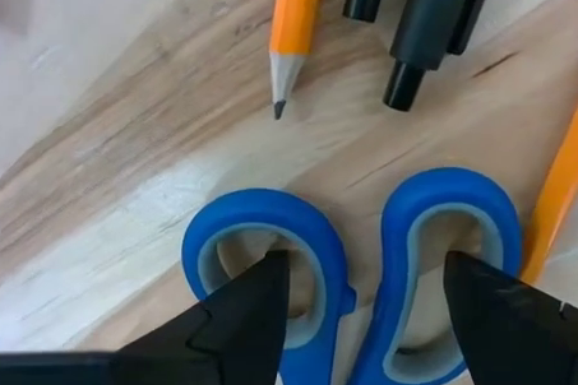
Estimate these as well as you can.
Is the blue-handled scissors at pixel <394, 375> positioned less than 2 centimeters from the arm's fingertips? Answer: Nope.
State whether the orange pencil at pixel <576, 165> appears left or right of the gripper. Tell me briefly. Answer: From the hand's current position, the orange pencil at pixel <576, 165> is to the right.
